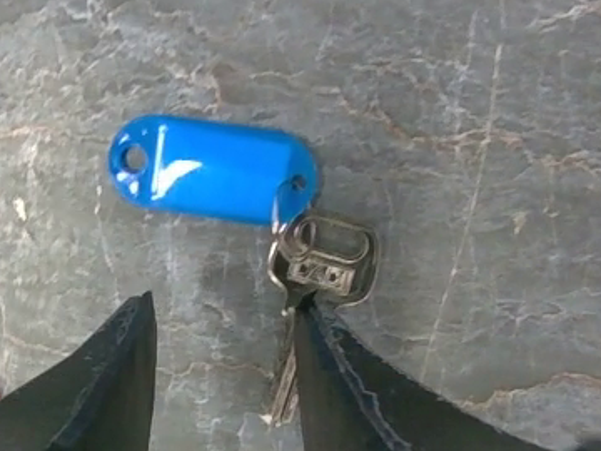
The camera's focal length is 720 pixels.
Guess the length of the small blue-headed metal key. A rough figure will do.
2 in.
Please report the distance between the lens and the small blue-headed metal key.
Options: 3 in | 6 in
6 in
